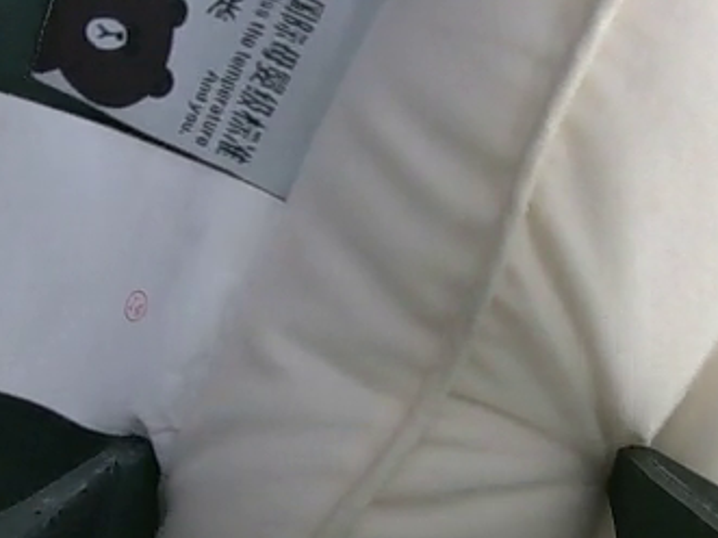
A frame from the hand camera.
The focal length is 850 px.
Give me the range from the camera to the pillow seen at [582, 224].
128 mm

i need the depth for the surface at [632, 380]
134 mm

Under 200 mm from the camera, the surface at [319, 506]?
Yes

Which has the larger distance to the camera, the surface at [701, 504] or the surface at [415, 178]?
The surface at [415, 178]

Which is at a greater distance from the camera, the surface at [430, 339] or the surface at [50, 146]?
The surface at [50, 146]

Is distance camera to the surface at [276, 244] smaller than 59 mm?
No

